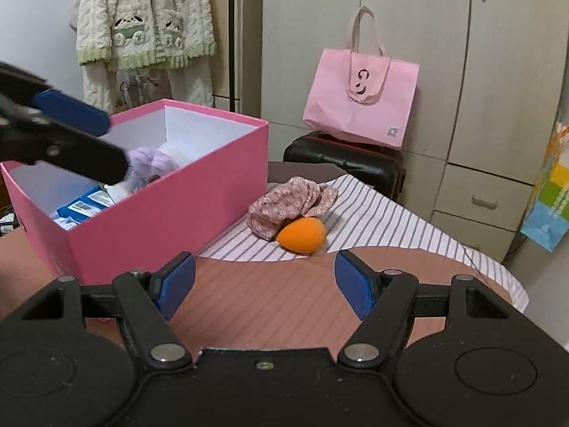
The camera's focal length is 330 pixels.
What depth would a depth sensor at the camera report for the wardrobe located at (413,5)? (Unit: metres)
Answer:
around 0.806 m
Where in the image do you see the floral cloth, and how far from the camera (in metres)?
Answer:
(286,203), 0.350 m
